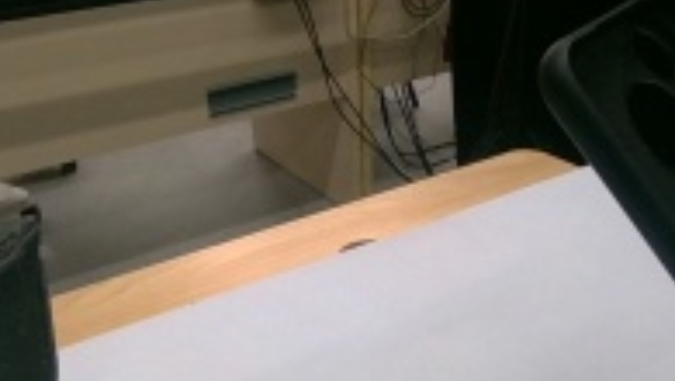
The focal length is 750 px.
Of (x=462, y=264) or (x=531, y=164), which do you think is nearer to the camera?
(x=462, y=264)

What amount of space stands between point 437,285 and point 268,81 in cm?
121.8

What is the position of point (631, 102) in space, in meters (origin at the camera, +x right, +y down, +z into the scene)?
(0.075, -0.023, 0.193)

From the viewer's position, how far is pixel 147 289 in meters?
0.54

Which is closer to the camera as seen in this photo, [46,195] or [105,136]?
[105,136]

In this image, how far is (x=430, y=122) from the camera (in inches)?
78.30

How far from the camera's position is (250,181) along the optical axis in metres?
2.10

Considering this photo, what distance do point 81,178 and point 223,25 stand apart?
844mm

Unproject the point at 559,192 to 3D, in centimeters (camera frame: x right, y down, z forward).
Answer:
(17.8, 0.2, 60.4)

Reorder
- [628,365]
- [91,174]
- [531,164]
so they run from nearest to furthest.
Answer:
[628,365], [531,164], [91,174]

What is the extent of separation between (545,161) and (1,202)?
4.917 feet

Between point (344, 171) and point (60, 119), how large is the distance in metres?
0.72

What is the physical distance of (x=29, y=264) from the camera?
0.09 meters

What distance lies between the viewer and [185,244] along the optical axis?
1817mm

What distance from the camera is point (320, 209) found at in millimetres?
1940

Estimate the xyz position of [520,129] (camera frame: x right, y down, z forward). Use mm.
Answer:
(388, -128, 1596)

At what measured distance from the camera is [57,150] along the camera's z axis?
1473 millimetres

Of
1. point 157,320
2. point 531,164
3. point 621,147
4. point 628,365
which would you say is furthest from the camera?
point 531,164

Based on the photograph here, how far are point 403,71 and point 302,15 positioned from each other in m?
0.32

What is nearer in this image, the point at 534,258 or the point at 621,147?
the point at 621,147

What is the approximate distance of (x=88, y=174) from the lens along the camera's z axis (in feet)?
7.15

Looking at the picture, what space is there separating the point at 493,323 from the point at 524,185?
24.4 centimetres

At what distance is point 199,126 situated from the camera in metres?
1.62
